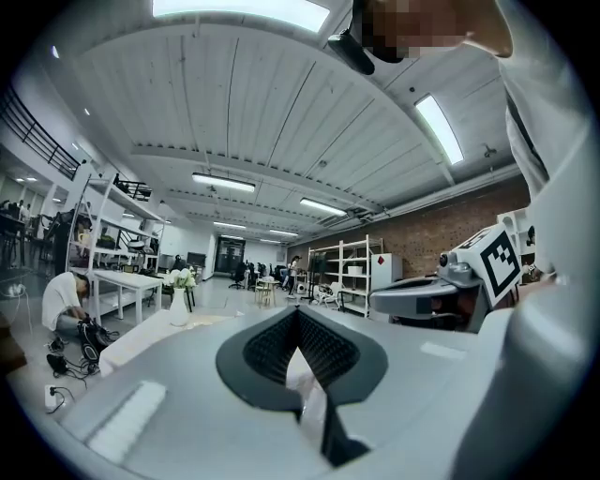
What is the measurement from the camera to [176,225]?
4.547 m

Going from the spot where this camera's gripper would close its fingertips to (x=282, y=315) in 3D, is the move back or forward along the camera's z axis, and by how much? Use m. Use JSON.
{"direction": "back", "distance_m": 0.019}

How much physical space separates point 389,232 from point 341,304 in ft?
7.435

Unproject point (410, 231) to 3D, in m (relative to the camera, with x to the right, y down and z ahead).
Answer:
(2.796, -0.137, 2.812)

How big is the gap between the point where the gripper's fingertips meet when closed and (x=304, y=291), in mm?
5312

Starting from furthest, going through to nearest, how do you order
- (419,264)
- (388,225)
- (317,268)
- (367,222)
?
1. (317,268)
2. (367,222)
3. (388,225)
4. (419,264)

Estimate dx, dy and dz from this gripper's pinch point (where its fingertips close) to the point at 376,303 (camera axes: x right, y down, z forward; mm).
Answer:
(84, 20, 24)

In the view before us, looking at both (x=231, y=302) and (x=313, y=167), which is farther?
(x=231, y=302)

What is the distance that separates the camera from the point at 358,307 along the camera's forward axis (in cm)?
318.9

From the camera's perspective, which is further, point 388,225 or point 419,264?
point 388,225

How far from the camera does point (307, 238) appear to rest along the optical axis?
18.832 ft

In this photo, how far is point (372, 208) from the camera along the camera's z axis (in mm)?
3430

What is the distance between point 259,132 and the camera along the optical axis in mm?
1730

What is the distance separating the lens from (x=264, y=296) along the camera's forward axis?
384.7 centimetres

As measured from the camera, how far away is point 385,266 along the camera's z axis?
2709mm

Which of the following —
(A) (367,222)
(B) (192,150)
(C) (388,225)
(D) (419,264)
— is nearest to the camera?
(B) (192,150)

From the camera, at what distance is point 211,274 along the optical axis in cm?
495.4

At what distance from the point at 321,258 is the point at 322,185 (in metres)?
2.546

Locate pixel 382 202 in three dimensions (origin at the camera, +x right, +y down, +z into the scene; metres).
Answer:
(2.404, -0.938, 3.359)

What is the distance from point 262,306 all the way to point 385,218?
412.7cm

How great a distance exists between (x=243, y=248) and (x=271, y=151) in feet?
13.124

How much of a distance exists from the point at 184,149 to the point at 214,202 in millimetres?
1976

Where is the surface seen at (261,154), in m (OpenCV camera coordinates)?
(-0.556, -1.418, 2.178)

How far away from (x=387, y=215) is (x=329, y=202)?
1565mm

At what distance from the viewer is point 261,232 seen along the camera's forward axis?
17.818ft

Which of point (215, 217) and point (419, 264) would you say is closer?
point (419, 264)

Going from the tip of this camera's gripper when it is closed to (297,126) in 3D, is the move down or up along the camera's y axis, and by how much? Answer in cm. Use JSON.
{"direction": "up", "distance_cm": 154.7}
